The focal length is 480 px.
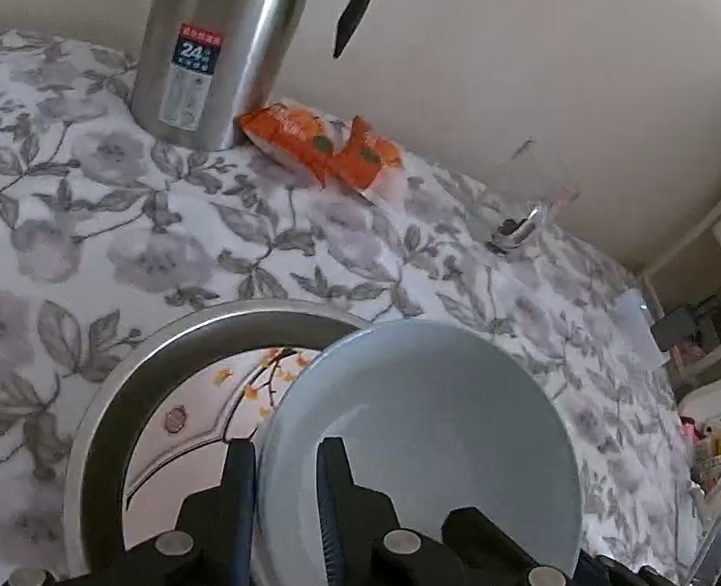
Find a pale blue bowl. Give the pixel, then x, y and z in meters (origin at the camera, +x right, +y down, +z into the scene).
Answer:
(427,457), at (0.026, 0.059, 0.166)

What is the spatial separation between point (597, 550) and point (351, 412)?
360 mm

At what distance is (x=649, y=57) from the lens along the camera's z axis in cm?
49.1

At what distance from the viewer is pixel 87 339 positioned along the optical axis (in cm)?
25.4

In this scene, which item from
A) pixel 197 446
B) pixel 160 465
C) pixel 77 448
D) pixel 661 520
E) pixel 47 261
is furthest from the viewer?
pixel 661 520

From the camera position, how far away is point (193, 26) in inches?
12.12

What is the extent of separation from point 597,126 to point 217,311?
58.1cm

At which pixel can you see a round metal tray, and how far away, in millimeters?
[103, 417], 184 millimeters

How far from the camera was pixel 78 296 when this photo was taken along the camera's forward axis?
0.876 feet

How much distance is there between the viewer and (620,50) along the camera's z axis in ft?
1.602

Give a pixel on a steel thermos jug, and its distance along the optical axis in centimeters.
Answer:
(236, 5), 30.4 centimeters

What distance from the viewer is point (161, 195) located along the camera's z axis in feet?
1.113

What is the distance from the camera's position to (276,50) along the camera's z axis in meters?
0.362

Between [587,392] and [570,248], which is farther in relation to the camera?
[570,248]

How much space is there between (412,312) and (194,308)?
0.183 metres

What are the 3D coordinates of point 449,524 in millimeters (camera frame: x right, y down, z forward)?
(34, 79, 152)

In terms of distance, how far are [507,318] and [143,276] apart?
339mm

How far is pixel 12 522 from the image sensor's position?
0.175 meters

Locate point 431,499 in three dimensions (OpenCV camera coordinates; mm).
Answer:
(28, 74, 161)
